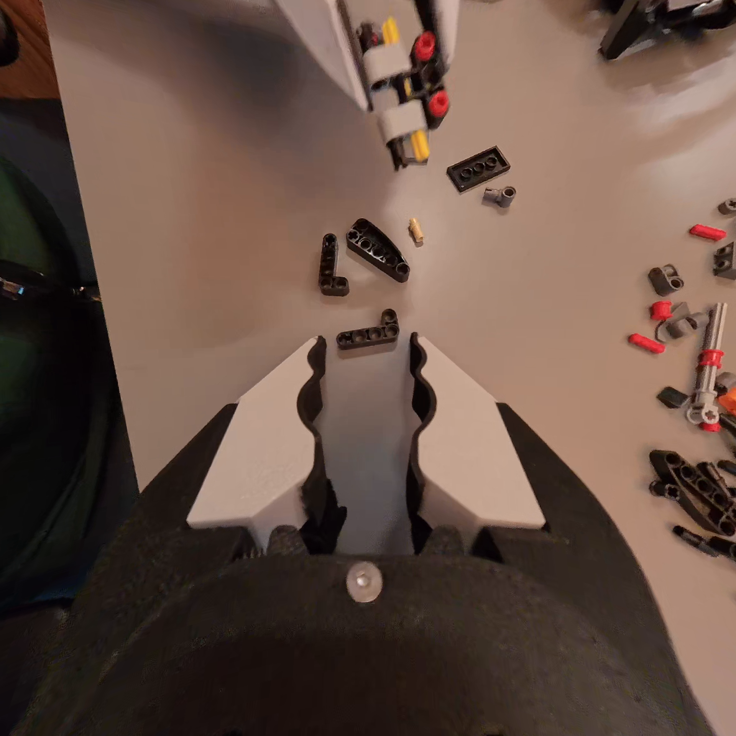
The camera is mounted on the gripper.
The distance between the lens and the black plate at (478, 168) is 177 mm.
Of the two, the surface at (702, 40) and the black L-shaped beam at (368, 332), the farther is the surface at (702, 40).
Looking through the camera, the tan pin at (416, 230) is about 164 mm away.
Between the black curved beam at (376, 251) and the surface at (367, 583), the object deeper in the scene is the black curved beam at (376, 251).
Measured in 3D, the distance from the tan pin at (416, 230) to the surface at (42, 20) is 692 mm.
